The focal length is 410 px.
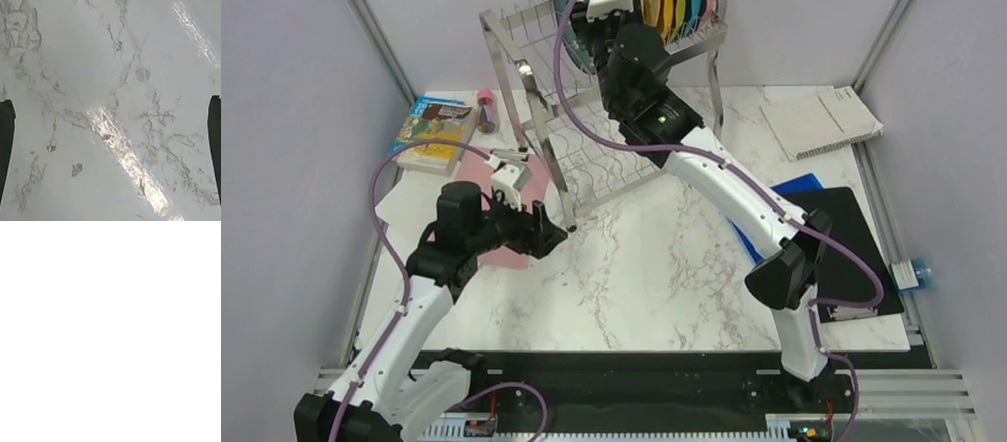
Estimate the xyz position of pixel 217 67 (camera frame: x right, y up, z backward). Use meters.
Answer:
(0.095, 0.039, -0.363)

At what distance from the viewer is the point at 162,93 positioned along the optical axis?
13.54 inches

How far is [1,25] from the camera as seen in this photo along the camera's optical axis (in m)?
0.307

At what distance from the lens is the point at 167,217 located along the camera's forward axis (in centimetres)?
33.7

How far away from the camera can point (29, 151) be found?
30.7 cm

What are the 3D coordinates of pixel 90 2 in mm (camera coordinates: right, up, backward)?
(-16, 89, -331)

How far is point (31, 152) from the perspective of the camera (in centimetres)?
30.8

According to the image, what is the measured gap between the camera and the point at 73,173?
316mm

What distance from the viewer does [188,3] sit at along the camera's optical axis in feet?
1.178

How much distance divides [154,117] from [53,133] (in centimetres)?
8.4

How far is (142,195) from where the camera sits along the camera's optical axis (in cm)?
33.2

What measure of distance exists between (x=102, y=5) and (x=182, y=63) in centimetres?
8.5

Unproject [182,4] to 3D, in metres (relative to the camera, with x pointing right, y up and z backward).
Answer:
(0.064, 0.094, -0.357)

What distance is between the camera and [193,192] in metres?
0.346

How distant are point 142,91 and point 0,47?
11.8 cm
